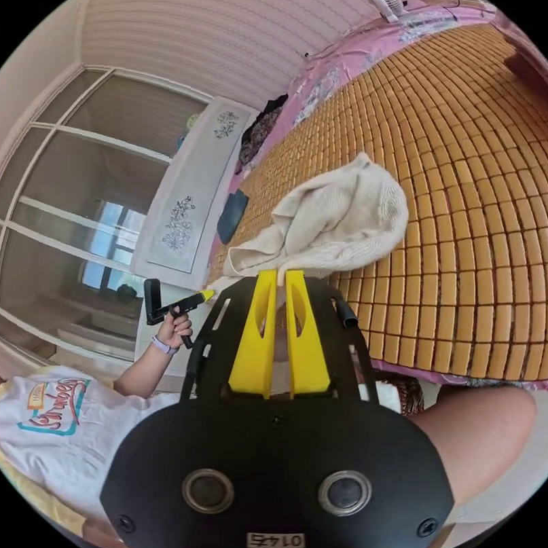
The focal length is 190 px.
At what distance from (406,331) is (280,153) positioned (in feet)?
2.494

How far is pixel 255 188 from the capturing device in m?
0.817

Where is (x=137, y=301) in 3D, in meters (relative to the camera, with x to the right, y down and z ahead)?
(-1.045, 0.210, 1.240)

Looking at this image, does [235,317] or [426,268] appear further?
[426,268]

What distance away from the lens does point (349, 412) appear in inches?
1.74

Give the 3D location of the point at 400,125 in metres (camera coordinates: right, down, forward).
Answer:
(0.229, -0.271, 0.236)

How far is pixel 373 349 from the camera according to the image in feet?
0.717

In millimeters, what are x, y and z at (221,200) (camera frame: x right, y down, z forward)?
(-381, -529, 1294)

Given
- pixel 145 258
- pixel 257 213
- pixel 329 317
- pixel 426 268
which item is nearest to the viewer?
pixel 329 317

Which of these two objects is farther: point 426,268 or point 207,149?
point 207,149

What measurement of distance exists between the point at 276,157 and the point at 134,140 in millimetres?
1430

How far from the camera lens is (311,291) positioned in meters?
0.097

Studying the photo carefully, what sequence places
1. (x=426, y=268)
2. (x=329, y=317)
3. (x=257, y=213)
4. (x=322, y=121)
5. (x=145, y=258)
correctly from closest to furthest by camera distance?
(x=329, y=317), (x=426, y=268), (x=322, y=121), (x=257, y=213), (x=145, y=258)

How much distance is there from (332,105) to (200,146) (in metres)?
1.187

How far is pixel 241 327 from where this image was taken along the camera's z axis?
0.258 ft

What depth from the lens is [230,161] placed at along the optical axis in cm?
132.1

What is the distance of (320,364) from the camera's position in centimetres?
6.4

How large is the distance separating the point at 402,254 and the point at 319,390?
22.7cm

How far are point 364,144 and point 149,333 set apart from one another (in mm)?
1576

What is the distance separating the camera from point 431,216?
184 mm

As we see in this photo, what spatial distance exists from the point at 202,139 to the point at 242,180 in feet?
2.074

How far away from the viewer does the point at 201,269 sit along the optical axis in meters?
1.235

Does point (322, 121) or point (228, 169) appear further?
point (228, 169)
